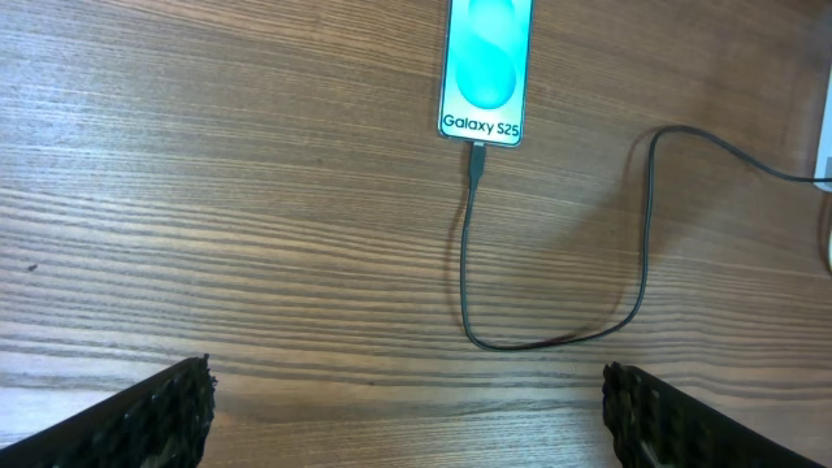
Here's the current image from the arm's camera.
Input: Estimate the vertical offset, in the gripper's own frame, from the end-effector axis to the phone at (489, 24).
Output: Up by 3.0 in
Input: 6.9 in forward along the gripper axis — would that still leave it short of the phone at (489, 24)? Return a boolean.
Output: True
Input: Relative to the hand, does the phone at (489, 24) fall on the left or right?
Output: right
